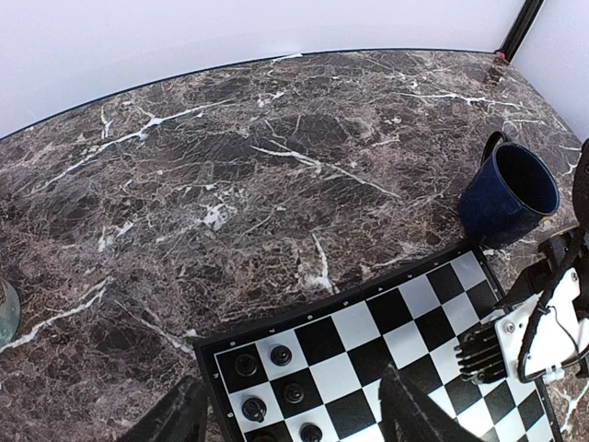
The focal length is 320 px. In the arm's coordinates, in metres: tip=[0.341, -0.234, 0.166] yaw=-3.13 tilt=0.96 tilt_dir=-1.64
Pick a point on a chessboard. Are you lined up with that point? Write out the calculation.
Chessboard: pixel (291, 377)
Where the gripper would land if lowered vertically: (275, 391)
Offset right in the picture: about 0.012 m
Offset up in the picture: about 0.011 m
Picture right, in the arm's axes = (cos(yaw), sin(yaw)) = (cos(-3.13), sin(-3.13)) = (-1.000, -0.012)
Picture up, in the arm's axes = (-sin(yaw), cos(yaw)) = (0.012, -1.000)
Move = offset right * picture right + offset up * picture up = 0.012 * (-1.000, -0.012) + 0.011 * (0.012, -1.000) = (-0.012, -0.011) m
Target = tip + move = (0.341, -0.234) + (-0.012, -0.011) = (0.329, -0.245) m
Length of the move = sqrt((-0.012)^2 + (-0.011)^2) = 0.016 m
Lined up (within 0.02 m)? 0.016 < 0.02, so yes
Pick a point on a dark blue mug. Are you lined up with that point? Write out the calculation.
Dark blue mug: pixel (503, 207)
Where the gripper would land if lowered vertically: (275, 391)
Offset right in the picture: about 0.207 m
Offset up in the picture: about 0.133 m
Picture right, in the arm's axes = (cos(yaw), sin(yaw)) = (cos(-3.13), sin(-3.13)) = (-1.000, -0.012)
Picture up, in the arm's axes = (-sin(yaw), cos(yaw)) = (0.012, -1.000)
Move = offset right * picture right + offset up * picture up = 0.207 * (-1.000, -0.012) + 0.133 * (0.012, -1.000) = (-0.205, -0.135) m
Target = tip + move = (0.341, -0.234) + (-0.205, -0.135) = (0.136, -0.369) m
Length of the move = sqrt((-0.205)^2 + (-0.135)^2) = 0.245 m
Lined up (within 0.02 m)? 0.245 >= 0.02, so no
